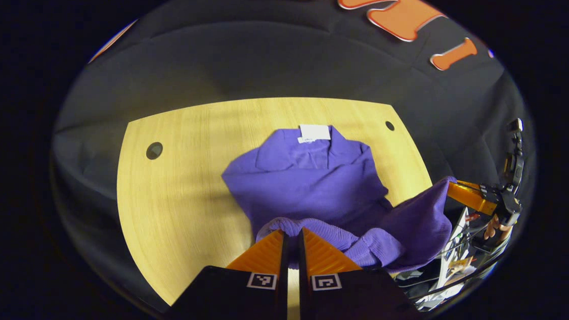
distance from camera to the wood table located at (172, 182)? 35.0 cm
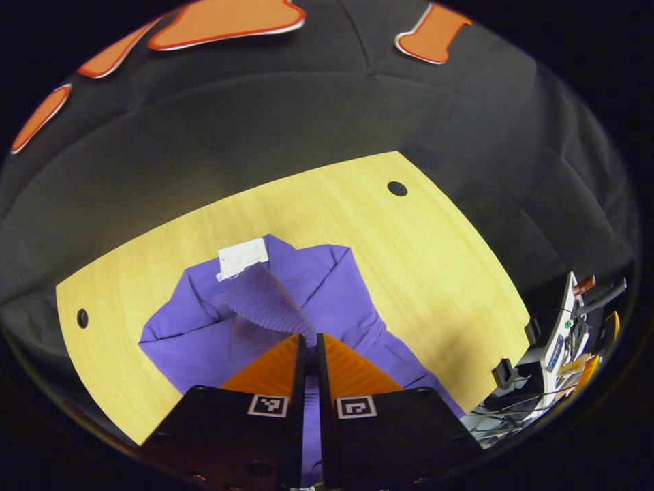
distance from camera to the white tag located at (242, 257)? 37.5 cm
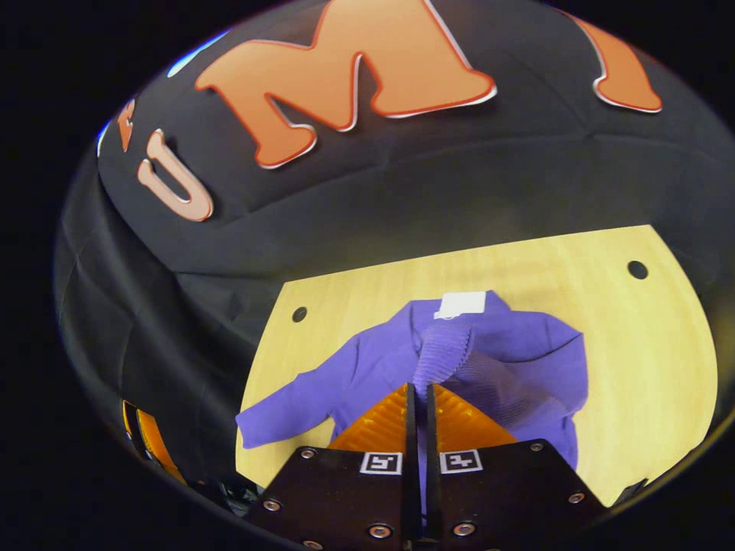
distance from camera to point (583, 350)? 25.5 cm
